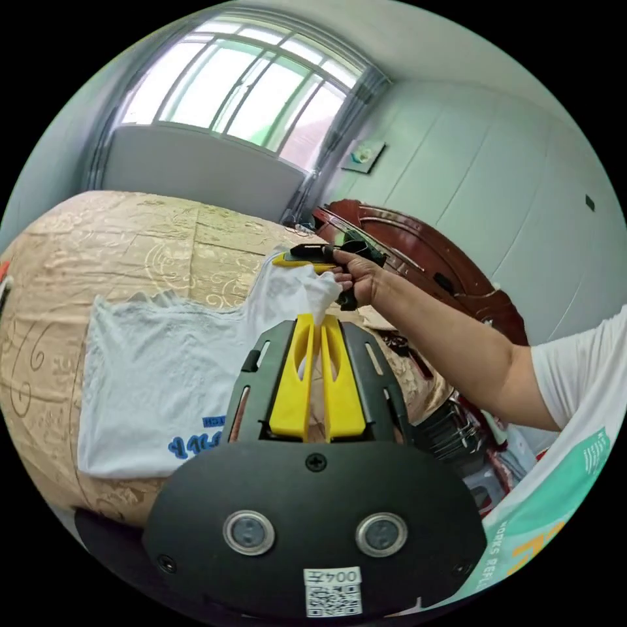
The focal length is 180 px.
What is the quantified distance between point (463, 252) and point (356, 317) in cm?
182.7

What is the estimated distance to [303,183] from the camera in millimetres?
3751

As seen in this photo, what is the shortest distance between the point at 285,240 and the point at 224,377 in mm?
2171

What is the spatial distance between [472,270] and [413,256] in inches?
33.49

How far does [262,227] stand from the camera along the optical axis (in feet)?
7.805

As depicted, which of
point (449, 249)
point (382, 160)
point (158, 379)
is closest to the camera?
point (158, 379)

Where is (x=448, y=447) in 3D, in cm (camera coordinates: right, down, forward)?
(116.0, 110.2, 112.7)

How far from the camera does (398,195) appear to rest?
2.608 meters

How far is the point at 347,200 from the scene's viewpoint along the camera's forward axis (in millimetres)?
3325

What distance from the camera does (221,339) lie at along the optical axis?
0.712 m

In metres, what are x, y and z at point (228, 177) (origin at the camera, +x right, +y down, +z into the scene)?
(-1.797, -2.958, 2.912)

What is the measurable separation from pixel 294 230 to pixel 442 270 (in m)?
2.552

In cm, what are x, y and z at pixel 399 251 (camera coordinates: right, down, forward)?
(118.0, -96.3, 233.9)

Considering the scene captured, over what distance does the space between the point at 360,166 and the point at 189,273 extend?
13.474 feet

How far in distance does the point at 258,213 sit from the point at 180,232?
3.031 meters

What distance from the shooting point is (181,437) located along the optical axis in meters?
0.354

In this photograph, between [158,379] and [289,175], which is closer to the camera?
[158,379]

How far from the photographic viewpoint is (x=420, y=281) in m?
2.085

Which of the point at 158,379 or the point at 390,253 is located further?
the point at 390,253

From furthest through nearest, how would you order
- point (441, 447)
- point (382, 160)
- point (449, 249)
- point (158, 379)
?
1. point (382, 160)
2. point (449, 249)
3. point (441, 447)
4. point (158, 379)

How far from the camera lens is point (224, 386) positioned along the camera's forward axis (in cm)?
56.3

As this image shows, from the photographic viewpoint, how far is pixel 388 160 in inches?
103.33

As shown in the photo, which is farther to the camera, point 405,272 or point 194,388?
point 405,272
